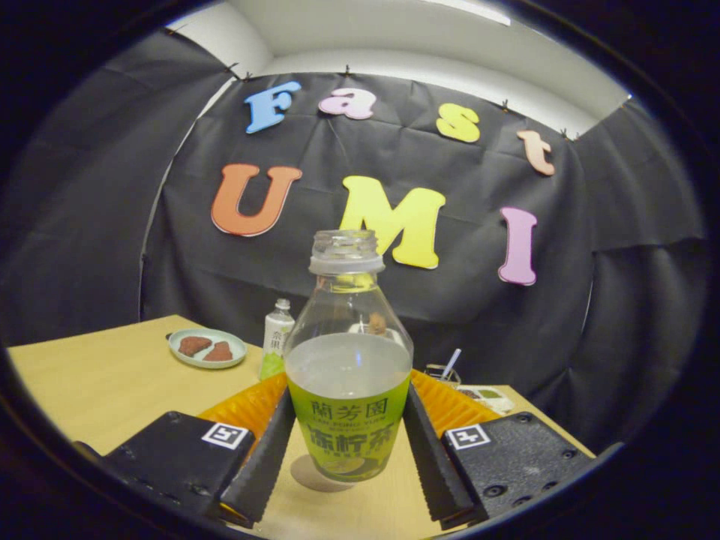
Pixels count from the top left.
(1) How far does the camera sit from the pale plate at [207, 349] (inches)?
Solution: about 19.6 inches
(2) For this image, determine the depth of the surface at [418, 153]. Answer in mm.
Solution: about 768 millimeters
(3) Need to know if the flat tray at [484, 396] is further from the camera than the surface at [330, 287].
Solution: yes
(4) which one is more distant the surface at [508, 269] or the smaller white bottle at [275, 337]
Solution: the surface at [508, 269]
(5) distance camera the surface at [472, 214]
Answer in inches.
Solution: about 29.0 inches
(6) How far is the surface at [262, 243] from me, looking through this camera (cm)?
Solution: about 70.9 centimeters
